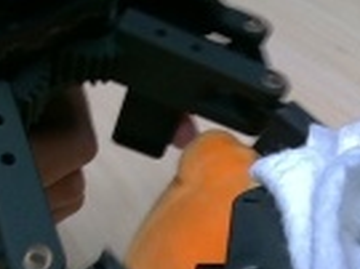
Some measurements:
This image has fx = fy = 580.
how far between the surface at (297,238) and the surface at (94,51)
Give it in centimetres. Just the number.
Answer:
9.7
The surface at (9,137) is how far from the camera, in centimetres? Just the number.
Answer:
13.3
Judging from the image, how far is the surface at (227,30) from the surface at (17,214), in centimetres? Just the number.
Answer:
8.7
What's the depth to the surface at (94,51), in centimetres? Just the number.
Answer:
16.5
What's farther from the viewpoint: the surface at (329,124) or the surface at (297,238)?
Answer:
surface at (329,124)
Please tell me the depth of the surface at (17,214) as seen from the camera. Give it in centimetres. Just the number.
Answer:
12.4
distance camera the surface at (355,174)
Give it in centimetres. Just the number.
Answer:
9.3
